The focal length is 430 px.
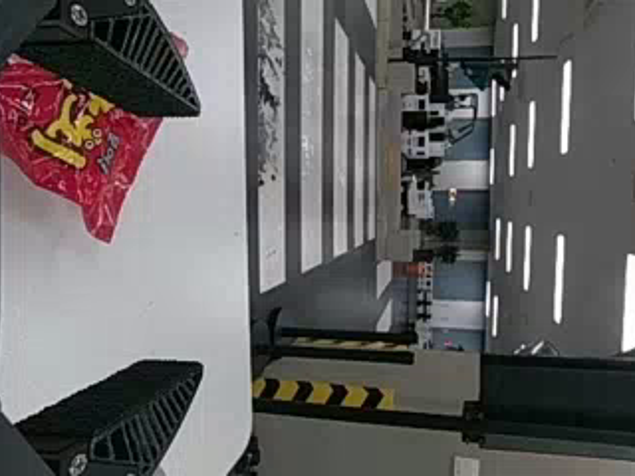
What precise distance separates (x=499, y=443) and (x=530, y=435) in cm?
14.2

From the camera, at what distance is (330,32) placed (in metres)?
3.799

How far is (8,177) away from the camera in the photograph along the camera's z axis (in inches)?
11.98

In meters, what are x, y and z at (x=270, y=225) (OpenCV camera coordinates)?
(-0.274, -0.079, 2.646)

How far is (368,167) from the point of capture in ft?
18.969

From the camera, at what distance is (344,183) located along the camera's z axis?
14.562 feet

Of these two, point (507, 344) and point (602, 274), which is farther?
point (507, 344)

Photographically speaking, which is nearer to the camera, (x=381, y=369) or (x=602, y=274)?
(x=381, y=369)

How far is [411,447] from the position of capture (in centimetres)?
218.2

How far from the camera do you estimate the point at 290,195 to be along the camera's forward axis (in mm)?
2958

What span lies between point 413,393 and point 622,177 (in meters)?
3.131

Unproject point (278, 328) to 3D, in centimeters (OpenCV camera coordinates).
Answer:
(-23.7, 57.1, 276.8)

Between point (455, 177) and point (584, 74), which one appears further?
point (455, 177)

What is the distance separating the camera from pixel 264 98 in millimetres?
2512

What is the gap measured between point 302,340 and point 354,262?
2089mm

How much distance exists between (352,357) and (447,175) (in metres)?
10.654

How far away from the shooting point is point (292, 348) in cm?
235.7

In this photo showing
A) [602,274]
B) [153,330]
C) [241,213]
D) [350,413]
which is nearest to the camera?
[153,330]

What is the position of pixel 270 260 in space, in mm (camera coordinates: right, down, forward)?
(-275, 138, 2662)

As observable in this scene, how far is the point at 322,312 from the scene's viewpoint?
3.795 meters

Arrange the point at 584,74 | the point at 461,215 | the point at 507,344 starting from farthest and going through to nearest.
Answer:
the point at 461,215 → the point at 507,344 → the point at 584,74

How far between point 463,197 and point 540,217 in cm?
501.2

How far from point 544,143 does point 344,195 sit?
173.03 inches
